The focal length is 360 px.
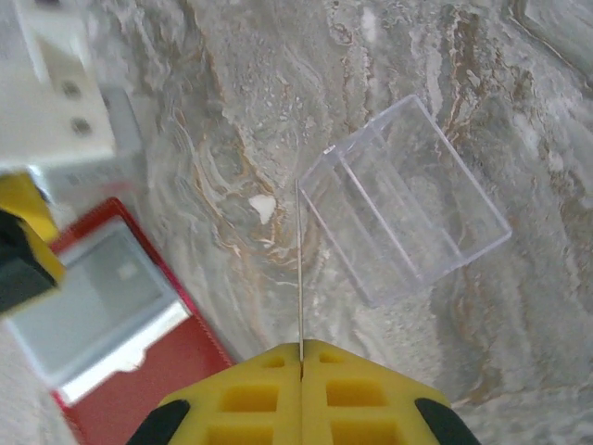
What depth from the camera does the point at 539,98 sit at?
0.30 meters

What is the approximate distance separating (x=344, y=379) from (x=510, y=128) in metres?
0.29

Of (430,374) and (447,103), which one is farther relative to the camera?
(447,103)

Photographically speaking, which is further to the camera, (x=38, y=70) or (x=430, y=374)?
(x=430, y=374)

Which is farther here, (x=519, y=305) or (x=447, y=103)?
(x=447, y=103)

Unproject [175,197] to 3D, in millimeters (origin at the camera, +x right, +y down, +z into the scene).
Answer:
(-89, -18, 263)

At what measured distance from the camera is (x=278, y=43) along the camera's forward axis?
0.961ft

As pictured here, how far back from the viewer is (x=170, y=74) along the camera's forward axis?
28.2 centimetres

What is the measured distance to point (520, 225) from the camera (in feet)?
0.90

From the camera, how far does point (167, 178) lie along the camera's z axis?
26.5 centimetres

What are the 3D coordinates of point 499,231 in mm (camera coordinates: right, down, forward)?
(153, 6, 272)

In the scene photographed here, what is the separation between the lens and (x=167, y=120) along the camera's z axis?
274 mm

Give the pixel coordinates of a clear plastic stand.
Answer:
[408, 199]

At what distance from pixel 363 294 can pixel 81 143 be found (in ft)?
0.64

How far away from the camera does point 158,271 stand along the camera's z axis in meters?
0.24

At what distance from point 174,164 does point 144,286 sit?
0.297 ft

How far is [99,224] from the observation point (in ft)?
0.82

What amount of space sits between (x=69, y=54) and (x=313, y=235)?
0.18 meters
